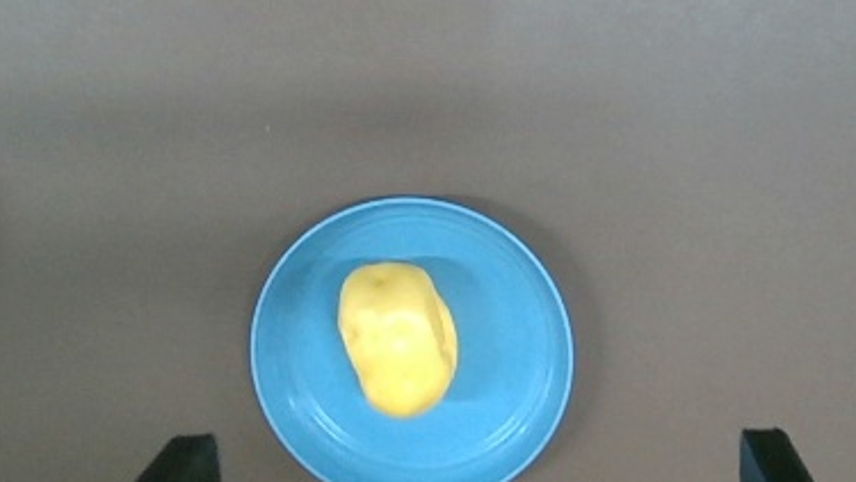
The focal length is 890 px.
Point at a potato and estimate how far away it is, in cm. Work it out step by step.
Pixel: (398, 339)
Endpoints: (375, 264), (424, 412)
Apparent size = sqrt((424 - 375)**2 + (412 - 264)**2) = 156 px
Physical size ~ 8.9 cm
Distance = focal length * physical size / apparent size = 890 * 8.9 / 156 = 50.8 cm
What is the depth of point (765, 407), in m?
0.56
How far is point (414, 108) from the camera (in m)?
0.54
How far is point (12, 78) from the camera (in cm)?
54.7
